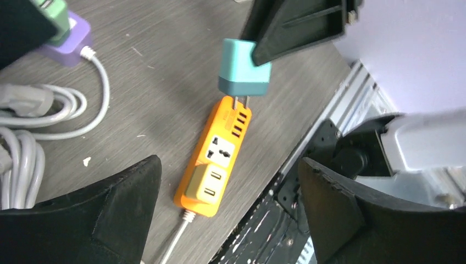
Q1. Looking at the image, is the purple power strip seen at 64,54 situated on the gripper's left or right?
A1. The purple power strip seen at 64,54? left.

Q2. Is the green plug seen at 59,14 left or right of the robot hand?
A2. My answer: left.

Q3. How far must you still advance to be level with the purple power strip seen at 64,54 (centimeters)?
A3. The purple power strip seen at 64,54: 14.1 cm.

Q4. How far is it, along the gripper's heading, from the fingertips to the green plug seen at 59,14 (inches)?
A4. The green plug seen at 59,14: 5.4 in.

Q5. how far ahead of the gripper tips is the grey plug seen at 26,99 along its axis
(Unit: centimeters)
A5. The grey plug seen at 26,99: 7.7 cm.

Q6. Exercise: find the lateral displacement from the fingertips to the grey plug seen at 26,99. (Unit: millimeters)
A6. Something like 183 mm to the left.

